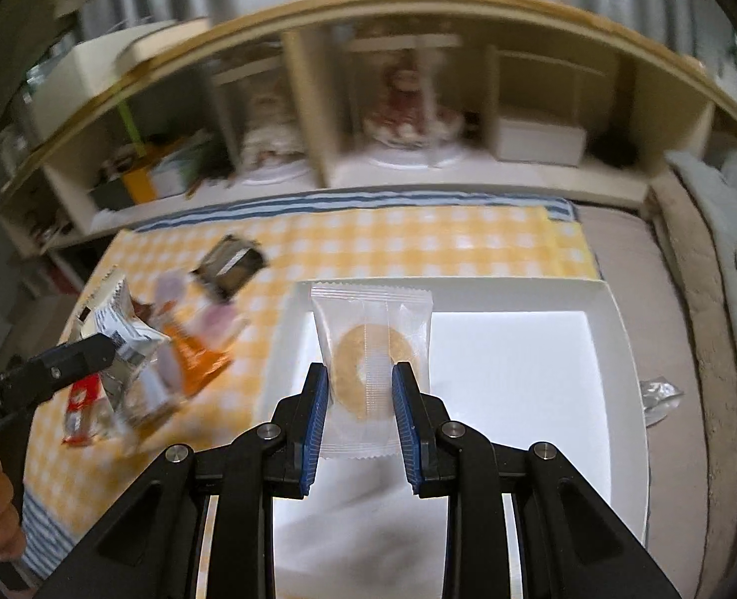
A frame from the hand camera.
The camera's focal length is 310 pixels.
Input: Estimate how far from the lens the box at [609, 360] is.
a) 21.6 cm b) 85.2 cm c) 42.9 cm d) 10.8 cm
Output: a)
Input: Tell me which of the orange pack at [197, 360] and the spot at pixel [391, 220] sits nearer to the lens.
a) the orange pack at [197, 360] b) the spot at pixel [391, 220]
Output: a)
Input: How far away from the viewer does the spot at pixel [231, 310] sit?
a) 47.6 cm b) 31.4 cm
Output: b)
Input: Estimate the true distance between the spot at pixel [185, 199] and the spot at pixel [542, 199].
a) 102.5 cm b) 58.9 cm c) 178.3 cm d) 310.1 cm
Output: b)
